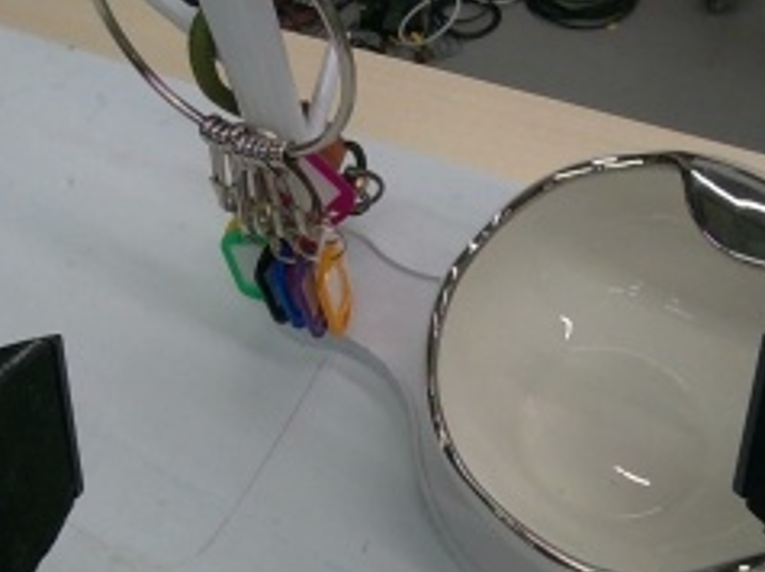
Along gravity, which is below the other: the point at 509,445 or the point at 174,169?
the point at 174,169
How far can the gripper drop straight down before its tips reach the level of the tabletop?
~6.9 inches
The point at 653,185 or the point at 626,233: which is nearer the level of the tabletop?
the point at 626,233
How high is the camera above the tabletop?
~10.9 inches
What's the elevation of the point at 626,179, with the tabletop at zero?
~4.1 inches
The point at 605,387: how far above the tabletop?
~1.0 inches
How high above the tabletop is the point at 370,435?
~0.0 inches
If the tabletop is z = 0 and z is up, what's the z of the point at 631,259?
~2.8 inches
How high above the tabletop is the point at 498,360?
~2.0 inches
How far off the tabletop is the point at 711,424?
~1.0 inches
